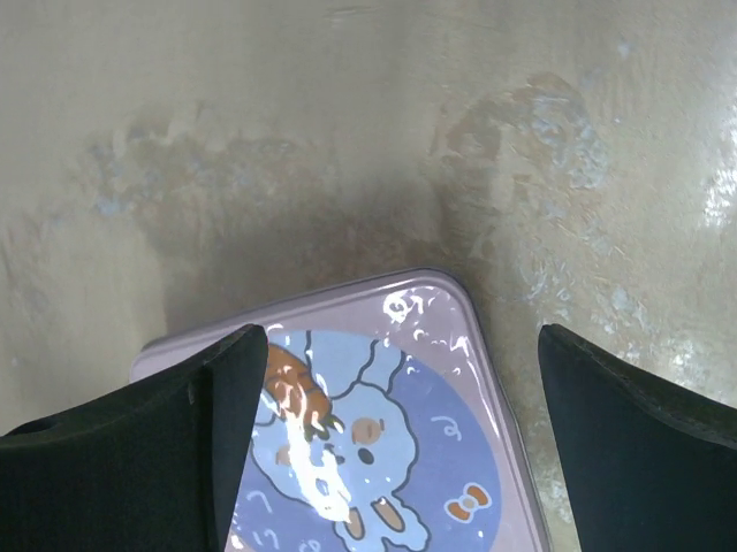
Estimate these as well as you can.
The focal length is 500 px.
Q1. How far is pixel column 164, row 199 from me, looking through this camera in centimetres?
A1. 30.7

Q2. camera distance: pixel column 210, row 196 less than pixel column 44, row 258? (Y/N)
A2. Y

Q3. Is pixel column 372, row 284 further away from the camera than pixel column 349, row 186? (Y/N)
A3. N

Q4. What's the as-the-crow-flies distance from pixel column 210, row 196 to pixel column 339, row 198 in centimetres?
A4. 7.9

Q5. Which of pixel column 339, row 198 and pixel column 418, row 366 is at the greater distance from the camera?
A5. pixel column 339, row 198

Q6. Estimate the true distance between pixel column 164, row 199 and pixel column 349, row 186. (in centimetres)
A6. 11.8

